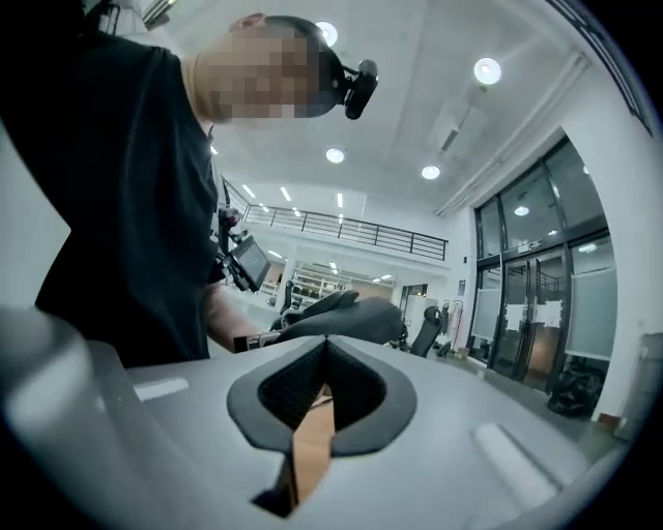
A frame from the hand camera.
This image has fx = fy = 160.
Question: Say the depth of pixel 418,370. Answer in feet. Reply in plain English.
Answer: 0.2 feet, roughly.

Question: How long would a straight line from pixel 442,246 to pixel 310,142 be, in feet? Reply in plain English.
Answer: That's roughly 15.8 feet.

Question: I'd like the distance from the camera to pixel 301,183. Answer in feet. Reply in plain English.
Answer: Somewhere near 15.4 feet.

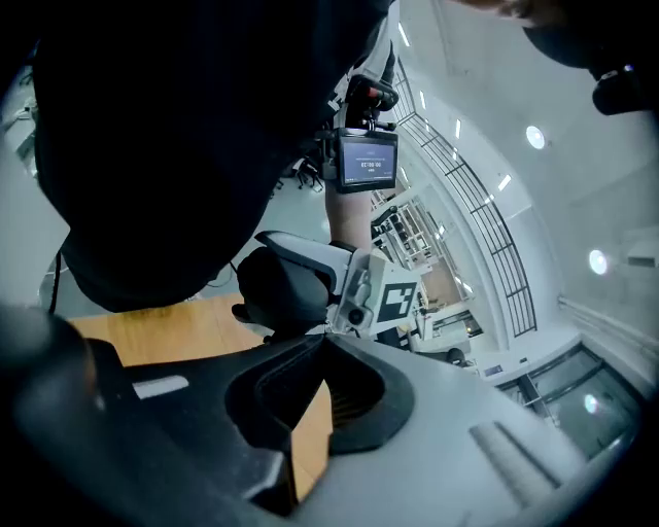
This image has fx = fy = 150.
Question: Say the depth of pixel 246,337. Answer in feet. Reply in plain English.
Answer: 1.2 feet, roughly.

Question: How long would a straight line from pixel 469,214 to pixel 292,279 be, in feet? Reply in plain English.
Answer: That's roughly 15.6 feet.

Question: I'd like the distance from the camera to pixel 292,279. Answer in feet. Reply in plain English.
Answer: Somewhere near 0.4 feet.

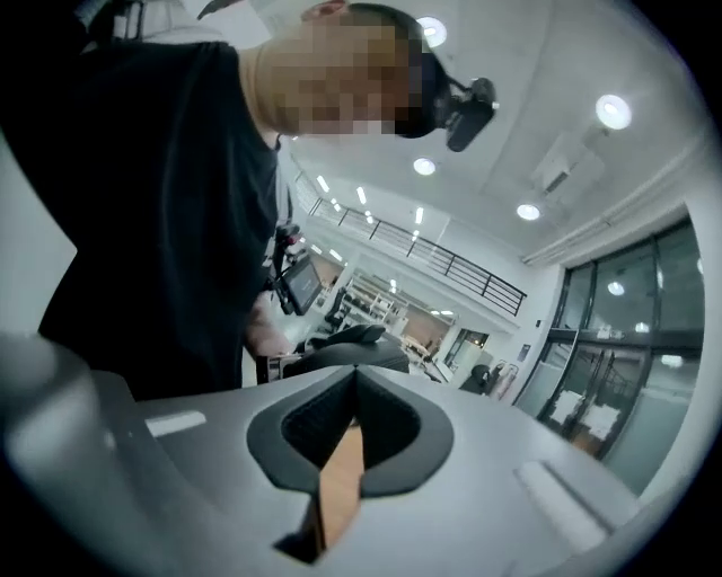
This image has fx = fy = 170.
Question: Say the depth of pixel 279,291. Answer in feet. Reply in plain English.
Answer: 0.9 feet, roughly.

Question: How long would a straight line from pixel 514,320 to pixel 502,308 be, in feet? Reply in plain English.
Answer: That's roughly 1.5 feet.

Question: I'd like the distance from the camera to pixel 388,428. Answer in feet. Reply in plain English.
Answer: Somewhere near 0.2 feet.

